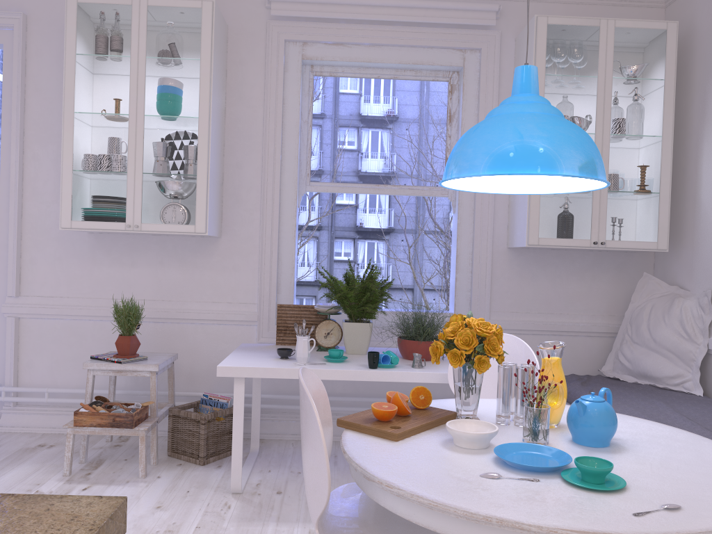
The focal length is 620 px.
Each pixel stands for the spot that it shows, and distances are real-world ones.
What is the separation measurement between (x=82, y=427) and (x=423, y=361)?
1.73 m

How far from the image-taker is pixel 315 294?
23.6 ft

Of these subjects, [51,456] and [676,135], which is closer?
[51,456]

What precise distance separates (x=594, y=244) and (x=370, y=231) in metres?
3.90

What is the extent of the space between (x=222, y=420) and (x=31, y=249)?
1622mm

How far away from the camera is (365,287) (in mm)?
3291

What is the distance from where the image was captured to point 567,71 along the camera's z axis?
348 centimetres

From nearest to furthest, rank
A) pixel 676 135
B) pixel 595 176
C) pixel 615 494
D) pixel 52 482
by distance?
pixel 615 494
pixel 595 176
pixel 52 482
pixel 676 135

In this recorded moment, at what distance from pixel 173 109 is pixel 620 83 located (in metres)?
2.52

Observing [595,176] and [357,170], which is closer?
[595,176]

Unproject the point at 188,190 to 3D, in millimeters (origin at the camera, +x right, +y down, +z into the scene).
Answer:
(-933, -425, 3439)

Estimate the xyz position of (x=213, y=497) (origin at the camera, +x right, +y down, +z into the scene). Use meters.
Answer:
(-0.67, 1.07, 2.88)

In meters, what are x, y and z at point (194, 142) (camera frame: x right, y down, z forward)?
(-0.90, -0.69, 3.43)

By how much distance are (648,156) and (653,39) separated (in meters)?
0.66

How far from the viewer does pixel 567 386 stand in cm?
336

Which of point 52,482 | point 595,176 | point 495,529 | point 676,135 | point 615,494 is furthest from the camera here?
point 676,135

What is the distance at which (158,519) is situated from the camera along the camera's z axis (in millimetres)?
2618

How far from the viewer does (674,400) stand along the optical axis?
309cm

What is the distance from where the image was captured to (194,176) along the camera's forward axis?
3.44 m

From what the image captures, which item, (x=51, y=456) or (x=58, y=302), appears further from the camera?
(x=58, y=302)

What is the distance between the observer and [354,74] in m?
3.98

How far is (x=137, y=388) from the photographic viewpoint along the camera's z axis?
151 inches

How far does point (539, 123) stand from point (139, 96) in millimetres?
2378
